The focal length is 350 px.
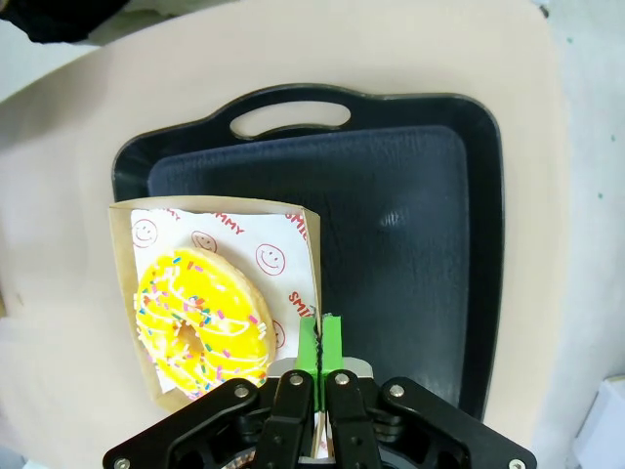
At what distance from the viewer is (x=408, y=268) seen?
26.3 cm

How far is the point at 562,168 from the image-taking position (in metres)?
0.236

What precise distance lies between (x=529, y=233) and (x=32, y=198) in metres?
0.476

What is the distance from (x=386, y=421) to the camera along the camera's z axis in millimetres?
96

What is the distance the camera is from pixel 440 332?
27.3 cm

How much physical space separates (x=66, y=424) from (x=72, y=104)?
0.427m

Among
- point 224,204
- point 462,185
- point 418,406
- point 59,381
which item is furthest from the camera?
point 59,381

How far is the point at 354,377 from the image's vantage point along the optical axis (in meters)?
0.108

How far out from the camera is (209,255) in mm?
169

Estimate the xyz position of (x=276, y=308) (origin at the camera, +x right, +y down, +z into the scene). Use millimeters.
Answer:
(-18, 33, 176)

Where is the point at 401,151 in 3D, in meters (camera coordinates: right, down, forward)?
(0.063, -0.065, 0.244)

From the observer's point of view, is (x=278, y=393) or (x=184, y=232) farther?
(x=184, y=232)

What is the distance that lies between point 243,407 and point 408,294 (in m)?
0.196

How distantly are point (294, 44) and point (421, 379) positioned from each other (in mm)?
293

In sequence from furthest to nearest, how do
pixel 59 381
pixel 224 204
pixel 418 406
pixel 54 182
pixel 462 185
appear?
pixel 59 381 > pixel 54 182 > pixel 462 185 > pixel 224 204 > pixel 418 406

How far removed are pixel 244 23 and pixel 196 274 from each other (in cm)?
19.7

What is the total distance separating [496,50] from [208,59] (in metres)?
0.225

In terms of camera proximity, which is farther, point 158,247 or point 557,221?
point 557,221

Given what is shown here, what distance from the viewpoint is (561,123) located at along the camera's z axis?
0.227 m

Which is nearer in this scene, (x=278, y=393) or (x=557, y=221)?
(x=278, y=393)

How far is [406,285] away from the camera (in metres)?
0.266

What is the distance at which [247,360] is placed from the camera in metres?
0.170

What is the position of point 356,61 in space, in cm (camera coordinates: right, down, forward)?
(3.2, -13.3, 23.5)
